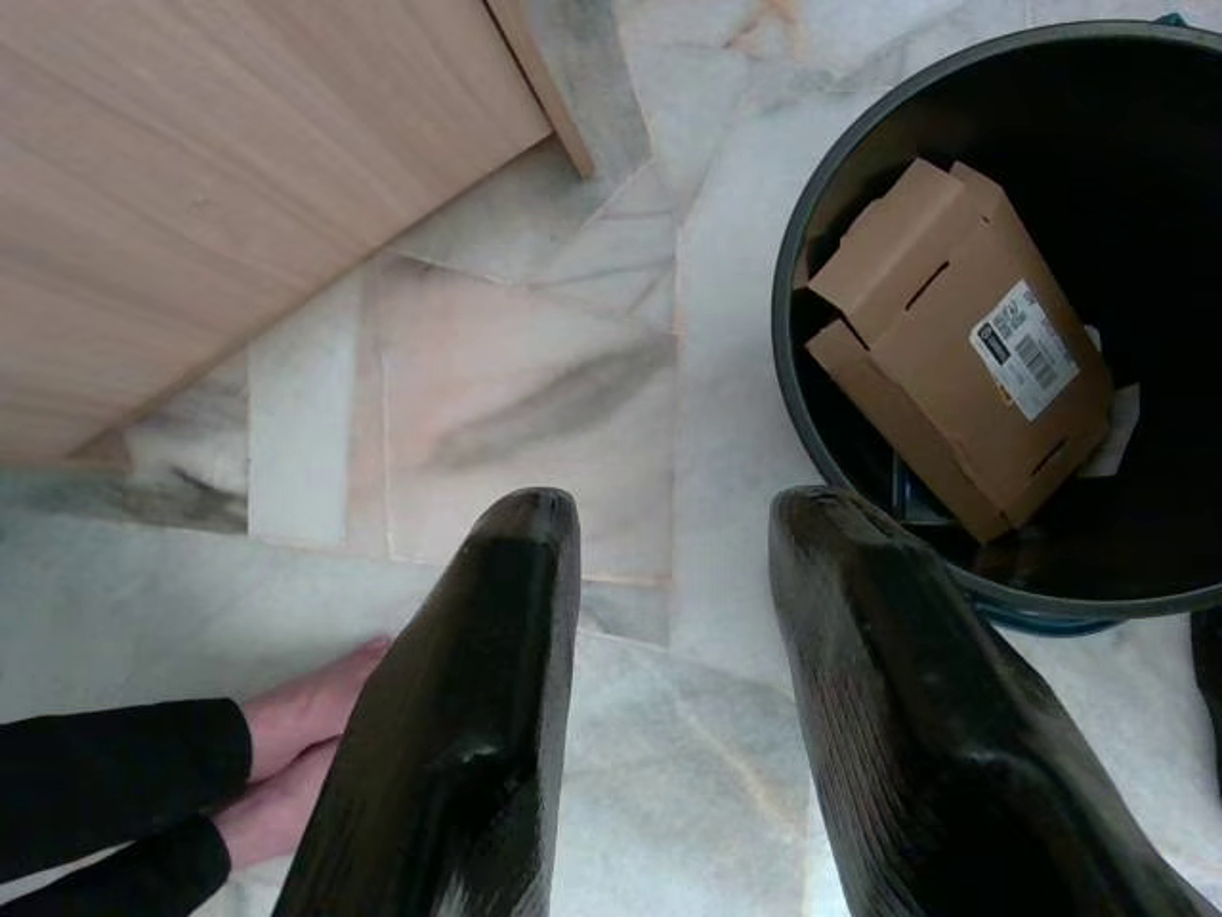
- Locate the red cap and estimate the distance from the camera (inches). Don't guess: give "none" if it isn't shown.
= none
- Looking at the plain brown cardboard box, how wide is it in inches? Just the number. Don't guess: give "none" if it isn't shown.
= 6.1
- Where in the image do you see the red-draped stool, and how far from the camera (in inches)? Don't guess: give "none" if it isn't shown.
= none
